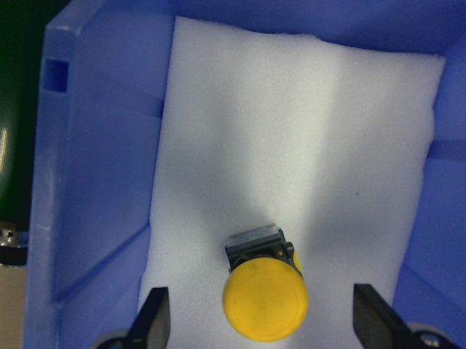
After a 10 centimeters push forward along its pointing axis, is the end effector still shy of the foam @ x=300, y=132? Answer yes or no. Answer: no
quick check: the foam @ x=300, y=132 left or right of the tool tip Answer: right
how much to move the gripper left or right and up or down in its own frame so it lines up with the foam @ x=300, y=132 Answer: right: 2.9 centimeters, then up: 7.8 centimeters
